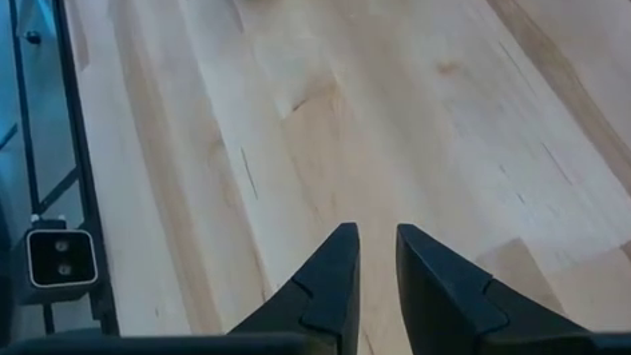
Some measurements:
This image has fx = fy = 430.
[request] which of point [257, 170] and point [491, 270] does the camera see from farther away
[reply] Of point [257, 170] and point [491, 270], the more distant from the viewpoint is point [257, 170].
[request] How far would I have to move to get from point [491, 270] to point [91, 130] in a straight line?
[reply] The straight-line distance between point [491, 270] and point [91, 130] is 34.7 centimetres.
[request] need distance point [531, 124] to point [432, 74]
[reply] The distance separating point [531, 124] and point [432, 74] is roughly 5.3 centimetres.
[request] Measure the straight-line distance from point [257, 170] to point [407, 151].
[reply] Measured point to point, point [257, 170] and point [407, 151] are 9.4 centimetres apart.
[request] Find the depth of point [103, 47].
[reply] The distance from the camera to point [103, 47] comes out to 40.1 centimetres.
